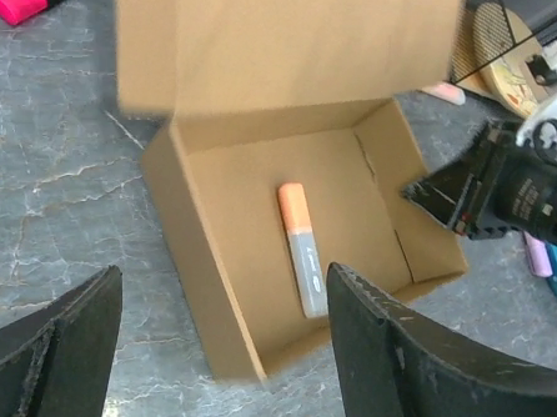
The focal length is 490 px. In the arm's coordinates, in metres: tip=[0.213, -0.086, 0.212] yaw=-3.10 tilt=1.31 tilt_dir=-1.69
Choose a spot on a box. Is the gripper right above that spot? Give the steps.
Box: pixel (295, 101)
Going straight down, the gripper lands at: (66, 349)
Error right in the image ~ 0.135 m
Error up in the image ~ 0.190 m
Image right, in the arm's axes = (cos(yaw), sin(yaw)) = (cos(-3.10), sin(-3.10)) = (-0.999, -0.042)
Image up, in the arm's axes = (-sin(yaw), cos(yaw)) = (0.042, -0.999)
Move = error right * image right + error up * image up = 0.135 * (-0.999, -0.042) + 0.190 * (0.042, -0.999) = (-0.127, -0.195) m
Target = tip + move = (0.213, -0.086) + (-0.127, -0.195) = (0.086, -0.281) m
Length of the move = sqrt((-0.127)**2 + (-0.195)**2) = 0.233 m
Lined up (within 0.02 m)? 0.233 >= 0.02, so no
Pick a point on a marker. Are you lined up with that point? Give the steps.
Marker: pixel (292, 202)
Going straight down, the gripper lands at: (66, 349)
Error right in the image ~ 0.172 m
Error up in the image ~ 0.132 m
Image right, in the arm's axes = (cos(yaw), sin(yaw)) = (cos(-3.10), sin(-3.10)) = (-0.999, -0.042)
Image up, in the arm's axes = (-sin(yaw), cos(yaw)) = (0.042, -0.999)
Move = error right * image right + error up * image up = 0.172 * (-0.999, -0.042) + 0.132 * (0.042, -0.999) = (-0.166, -0.139) m
Target = tip + move = (0.213, -0.086) + (-0.166, -0.139) = (0.047, -0.225) m
Length of the move = sqrt((-0.166)**2 + (-0.139)**2) = 0.217 m
Lined up (within 0.02 m)? 0.217 >= 0.02, so no
